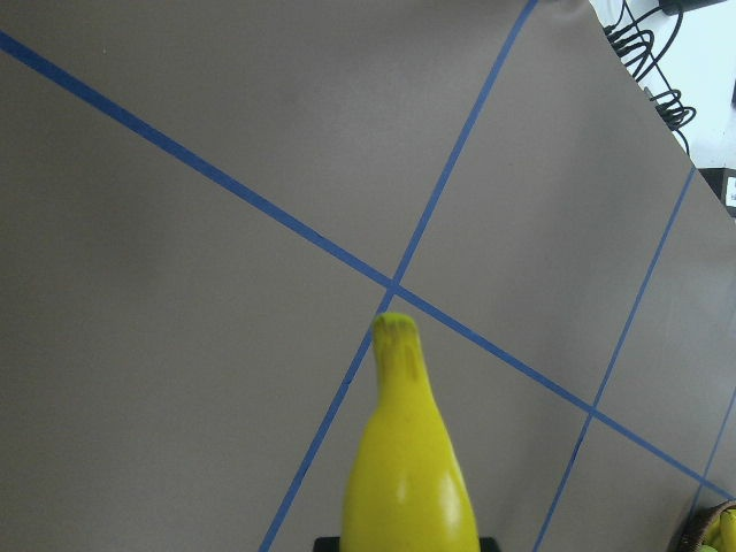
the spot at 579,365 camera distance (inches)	28
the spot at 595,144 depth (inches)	26
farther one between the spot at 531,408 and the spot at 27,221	spot at 531,408
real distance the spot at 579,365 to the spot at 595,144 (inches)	11
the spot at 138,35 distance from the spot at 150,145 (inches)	3
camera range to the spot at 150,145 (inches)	15
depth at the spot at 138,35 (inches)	15
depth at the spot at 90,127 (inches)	15
